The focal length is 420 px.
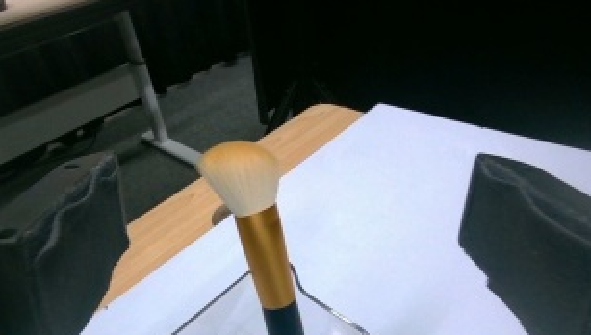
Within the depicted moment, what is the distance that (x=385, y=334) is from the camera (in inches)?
10.98

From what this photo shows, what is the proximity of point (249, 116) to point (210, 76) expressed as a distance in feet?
2.18

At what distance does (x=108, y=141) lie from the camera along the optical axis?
1.96 meters

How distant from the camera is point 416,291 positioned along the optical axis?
0.31 meters

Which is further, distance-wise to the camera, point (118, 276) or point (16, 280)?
point (118, 276)

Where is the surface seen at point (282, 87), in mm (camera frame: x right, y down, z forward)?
(-50, -277, 1482)

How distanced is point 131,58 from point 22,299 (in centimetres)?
174.2

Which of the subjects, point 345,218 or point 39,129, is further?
point 39,129

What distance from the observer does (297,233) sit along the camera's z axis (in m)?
0.37

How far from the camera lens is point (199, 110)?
2165 mm

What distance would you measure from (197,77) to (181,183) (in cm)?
113.0

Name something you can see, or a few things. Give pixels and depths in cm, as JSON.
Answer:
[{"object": "brush", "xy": [266, 251], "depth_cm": 18.3}]

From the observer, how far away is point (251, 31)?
1.35 meters

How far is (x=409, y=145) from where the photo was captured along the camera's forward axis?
47.1cm

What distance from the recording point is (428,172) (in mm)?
427

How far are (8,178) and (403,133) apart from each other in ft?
6.20

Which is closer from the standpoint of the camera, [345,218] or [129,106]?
[345,218]

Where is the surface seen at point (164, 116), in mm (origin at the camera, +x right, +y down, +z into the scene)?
(-681, -264, 2145)
